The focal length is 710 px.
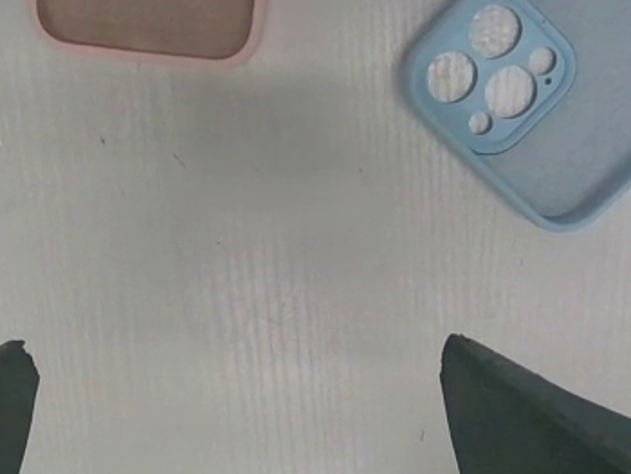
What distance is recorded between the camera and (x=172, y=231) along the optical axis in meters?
0.250

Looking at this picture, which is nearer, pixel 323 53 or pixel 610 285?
pixel 323 53

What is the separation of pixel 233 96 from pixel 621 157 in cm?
12.9

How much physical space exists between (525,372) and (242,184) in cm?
14.3

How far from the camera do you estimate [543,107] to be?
237mm

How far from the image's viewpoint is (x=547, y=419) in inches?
3.94

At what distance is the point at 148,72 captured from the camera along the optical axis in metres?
0.236

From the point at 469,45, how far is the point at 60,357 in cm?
18.3

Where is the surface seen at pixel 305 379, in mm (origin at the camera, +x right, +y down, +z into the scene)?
(-4, 54, 265)

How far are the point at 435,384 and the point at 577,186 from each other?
0.086 m

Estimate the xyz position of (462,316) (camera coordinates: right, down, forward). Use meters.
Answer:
(0.053, 0.029, 0.260)

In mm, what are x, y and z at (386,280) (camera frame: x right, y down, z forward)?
(25, 16, 256)

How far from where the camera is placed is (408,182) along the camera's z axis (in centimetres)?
24.7

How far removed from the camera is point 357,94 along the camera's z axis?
240 millimetres

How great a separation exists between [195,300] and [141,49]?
0.295 feet

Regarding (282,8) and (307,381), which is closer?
(282,8)

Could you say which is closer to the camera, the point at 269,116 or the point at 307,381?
the point at 269,116

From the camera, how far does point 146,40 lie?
231 mm

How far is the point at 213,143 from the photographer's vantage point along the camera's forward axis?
0.242m

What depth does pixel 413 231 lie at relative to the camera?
0.252 m

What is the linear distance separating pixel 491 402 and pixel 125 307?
0.169 m
